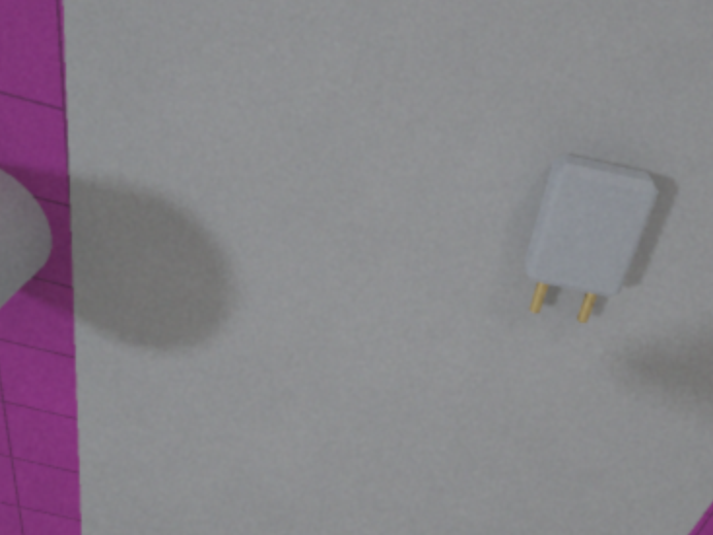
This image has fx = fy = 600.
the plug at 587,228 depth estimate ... 19.8 centimeters
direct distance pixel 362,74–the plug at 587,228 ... 9.2 centimeters
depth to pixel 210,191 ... 24.1 centimeters
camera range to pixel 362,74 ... 20.8 centimeters
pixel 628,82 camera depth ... 18.9 centimeters
